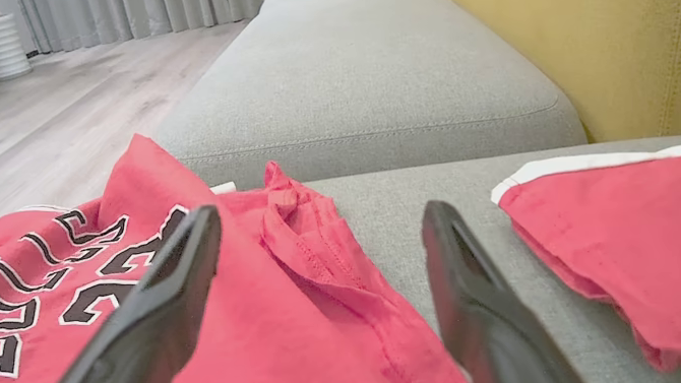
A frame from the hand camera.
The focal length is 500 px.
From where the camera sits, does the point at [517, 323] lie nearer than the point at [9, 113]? yes
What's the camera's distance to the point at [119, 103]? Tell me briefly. Its depth is about 81.0 inches.
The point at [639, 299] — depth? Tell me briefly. 7.9 inches, roughly.
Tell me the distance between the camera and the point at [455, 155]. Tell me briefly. The camera is 22.5 inches from the point at [455, 155].
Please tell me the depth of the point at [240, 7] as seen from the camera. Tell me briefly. I'd estimate 135.6 inches.
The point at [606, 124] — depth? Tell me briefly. Its depth is about 23.1 inches.
